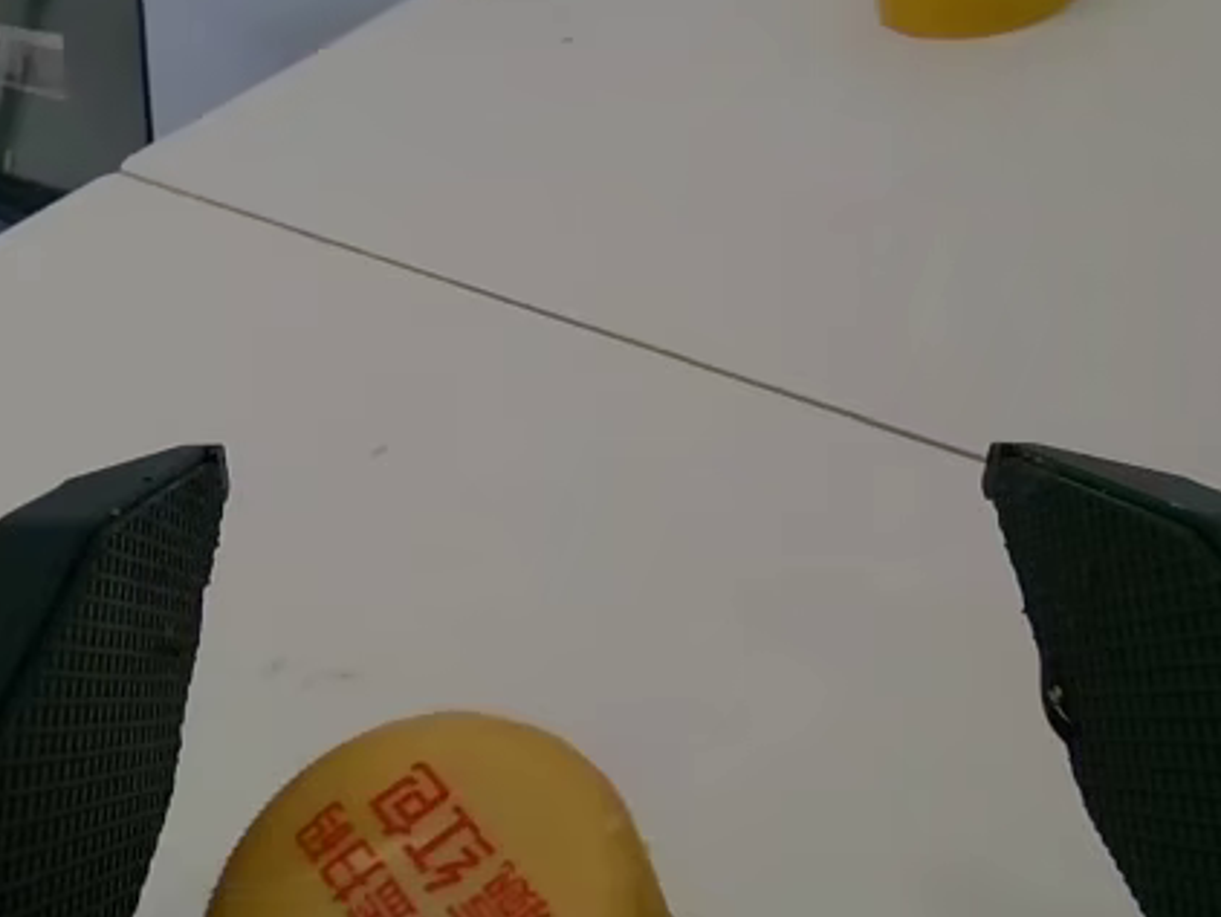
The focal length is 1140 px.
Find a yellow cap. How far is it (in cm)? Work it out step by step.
Pixel: (447, 892)
Endpoints: (215, 889), (658, 889)
Size in pixels = 658 - 215 = 443 px
True size ~ 3.0 cm
Distance from the camera = focal length * true size / size in pixels = 1140 * 3.0 / 443 = 7.7 cm
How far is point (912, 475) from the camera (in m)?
0.297
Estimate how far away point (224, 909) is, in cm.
7.7
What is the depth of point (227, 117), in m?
0.641
